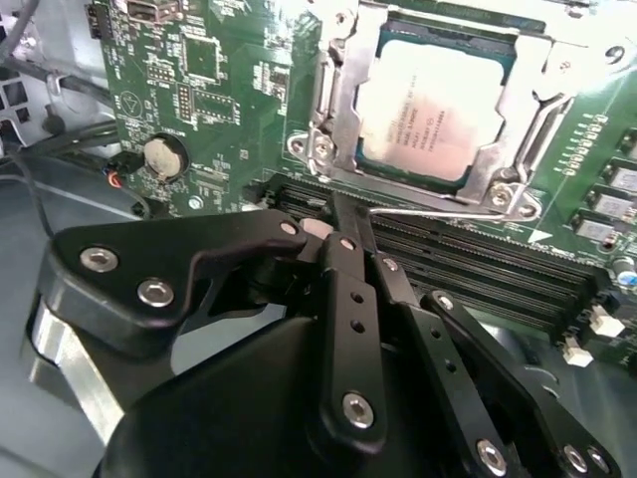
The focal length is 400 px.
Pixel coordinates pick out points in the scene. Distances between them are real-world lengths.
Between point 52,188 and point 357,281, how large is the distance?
0.215 meters

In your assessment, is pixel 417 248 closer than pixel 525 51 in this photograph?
No

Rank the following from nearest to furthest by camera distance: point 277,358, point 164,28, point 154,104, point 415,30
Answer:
1. point 277,358
2. point 415,30
3. point 164,28
4. point 154,104

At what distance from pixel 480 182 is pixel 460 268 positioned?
45 mm

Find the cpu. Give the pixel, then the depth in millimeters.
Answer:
(429, 97), 132 millimeters

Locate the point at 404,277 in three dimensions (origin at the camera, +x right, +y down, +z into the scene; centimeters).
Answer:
(2.7, 1.3, 12.3)

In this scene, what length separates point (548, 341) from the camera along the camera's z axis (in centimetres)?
18.2

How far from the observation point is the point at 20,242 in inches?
7.66

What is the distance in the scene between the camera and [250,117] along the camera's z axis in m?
0.168

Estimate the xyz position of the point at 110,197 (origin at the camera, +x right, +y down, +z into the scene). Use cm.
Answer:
(-12.1, -2.3, 23.0)

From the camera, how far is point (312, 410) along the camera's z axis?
0.063m

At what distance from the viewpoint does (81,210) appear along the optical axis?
0.720 ft

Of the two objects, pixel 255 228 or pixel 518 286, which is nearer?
pixel 255 228

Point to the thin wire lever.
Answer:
(420, 213)

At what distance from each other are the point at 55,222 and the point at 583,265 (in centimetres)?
25.2

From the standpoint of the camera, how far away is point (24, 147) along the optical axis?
0.221 m

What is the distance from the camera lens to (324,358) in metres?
0.071

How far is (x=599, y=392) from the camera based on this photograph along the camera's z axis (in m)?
0.168

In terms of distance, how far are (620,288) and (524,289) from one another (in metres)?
0.033
